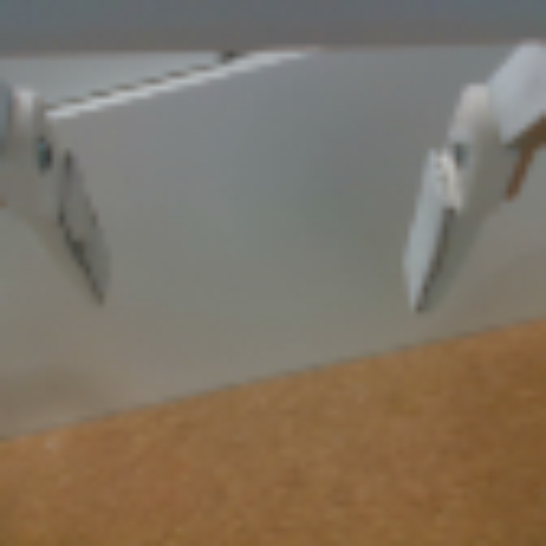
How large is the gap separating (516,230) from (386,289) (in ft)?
0.361

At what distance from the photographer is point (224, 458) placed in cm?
53.5

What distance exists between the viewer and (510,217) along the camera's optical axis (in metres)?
0.532

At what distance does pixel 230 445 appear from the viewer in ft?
1.785

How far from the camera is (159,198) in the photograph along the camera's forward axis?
529 millimetres

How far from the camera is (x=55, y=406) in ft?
2.052

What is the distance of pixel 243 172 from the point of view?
1.700 ft

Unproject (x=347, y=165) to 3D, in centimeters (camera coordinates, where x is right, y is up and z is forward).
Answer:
(5.1, 8.1, 51.3)

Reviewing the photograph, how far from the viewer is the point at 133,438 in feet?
1.906

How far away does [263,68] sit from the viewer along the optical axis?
49.0 centimetres

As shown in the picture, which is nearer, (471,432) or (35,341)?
(471,432)

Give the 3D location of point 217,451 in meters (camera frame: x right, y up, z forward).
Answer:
(-0.049, -0.141, 0.542)

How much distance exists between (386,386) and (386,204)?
14.7 centimetres

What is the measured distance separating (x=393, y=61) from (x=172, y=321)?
0.272 metres

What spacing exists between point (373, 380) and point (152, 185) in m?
0.237

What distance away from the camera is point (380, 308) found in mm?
568

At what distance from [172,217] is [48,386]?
20.6 cm

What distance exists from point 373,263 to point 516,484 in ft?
0.632

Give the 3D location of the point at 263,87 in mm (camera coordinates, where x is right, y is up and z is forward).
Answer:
(-12, 134, 493)
